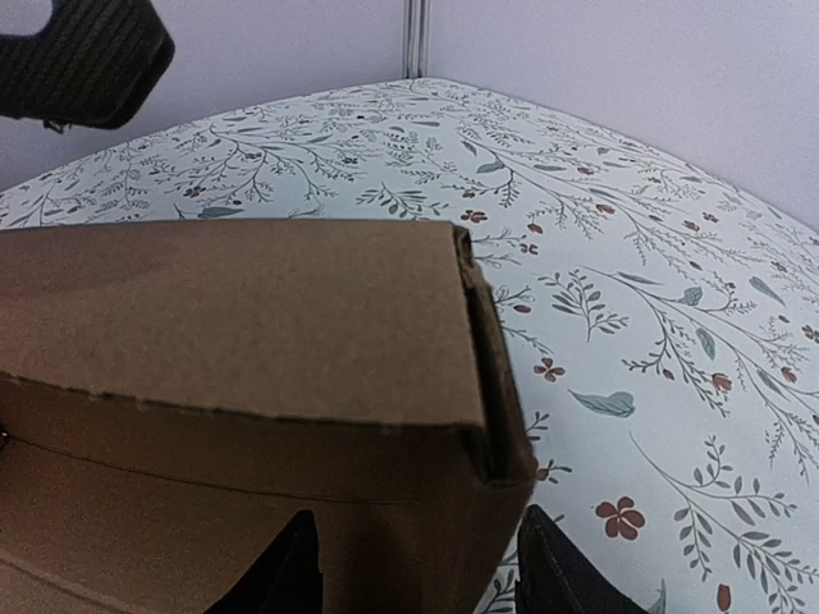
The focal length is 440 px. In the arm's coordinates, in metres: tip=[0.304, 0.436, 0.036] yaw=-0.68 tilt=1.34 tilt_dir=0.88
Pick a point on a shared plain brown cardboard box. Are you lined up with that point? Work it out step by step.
Shared plain brown cardboard box: pixel (211, 380)
Where the gripper would land if lowered straight down: (416, 528)
Error right in the picture ≈ -0.022 m
Error up in the picture ≈ -0.016 m (measured parallel to the ground, though from here the point appears above the landing spot)
Picture right, in the arm's axes = (cos(yaw), sin(yaw)) = (cos(-0.68), sin(-0.68)) = (0.778, -0.629)
Picture up, in the arm's axes = (-sin(yaw), cos(yaw)) = (0.629, 0.778)
Move = error right × picture right + error up × picture up = -0.022 × (0.778, -0.629) + (-0.016) × (0.629, 0.778) = (-0.027, 0.001) m
Goal = tip + move = (0.304, 0.436) + (-0.027, 0.001) = (0.277, 0.437) m
Length of the move = √((-0.027)² + 0.001²) = 0.027 m
Lined up (within 0.02 m)? 0.027 ≥ 0.02, so no
